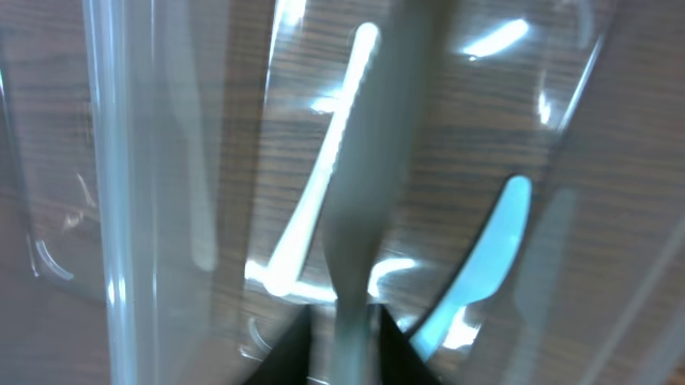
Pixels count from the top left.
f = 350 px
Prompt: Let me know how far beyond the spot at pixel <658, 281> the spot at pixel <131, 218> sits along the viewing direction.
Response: Depth difference is 6.3 centimeters.

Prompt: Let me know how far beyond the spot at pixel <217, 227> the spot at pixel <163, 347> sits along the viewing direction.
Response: Depth difference is 5.3 centimeters.

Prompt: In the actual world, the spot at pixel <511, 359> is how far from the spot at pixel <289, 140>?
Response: ~20.3 centimeters

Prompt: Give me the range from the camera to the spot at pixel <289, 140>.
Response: The camera is 20.9 centimeters from the spot at pixel <289, 140>.

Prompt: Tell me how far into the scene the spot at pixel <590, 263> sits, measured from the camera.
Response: Approximately 19.7 centimeters.

